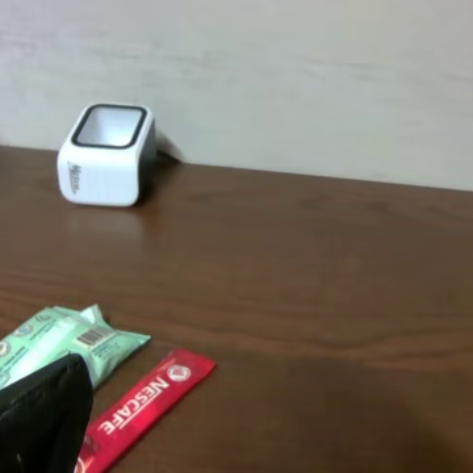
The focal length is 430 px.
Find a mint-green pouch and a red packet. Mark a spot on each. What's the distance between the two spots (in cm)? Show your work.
Mint-green pouch: at (62, 330), depth ≈ 29.0 cm
Red packet: at (114, 431), depth ≈ 24.6 cm
Difference across the image ≈ 7.4 cm
Depth difference = 29.0 − 24.6 = 4.4 cm
Distance = √(difference across the image² + depth difference²) = √(7.4² + 4.4²) = 8.6 cm
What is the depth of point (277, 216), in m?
0.504
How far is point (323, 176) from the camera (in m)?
0.602
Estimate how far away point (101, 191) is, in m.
0.471
